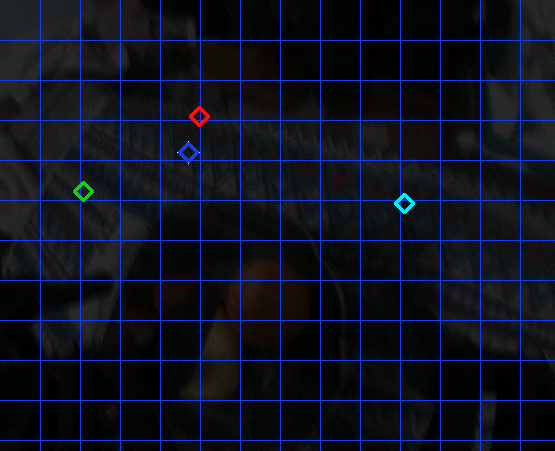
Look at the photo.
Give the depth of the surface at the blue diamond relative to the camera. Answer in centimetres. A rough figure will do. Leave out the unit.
34
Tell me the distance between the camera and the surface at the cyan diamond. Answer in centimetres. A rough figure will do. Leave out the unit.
23
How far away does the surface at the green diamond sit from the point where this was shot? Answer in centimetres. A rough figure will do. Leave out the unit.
38
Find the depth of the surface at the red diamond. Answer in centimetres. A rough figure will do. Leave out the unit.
35
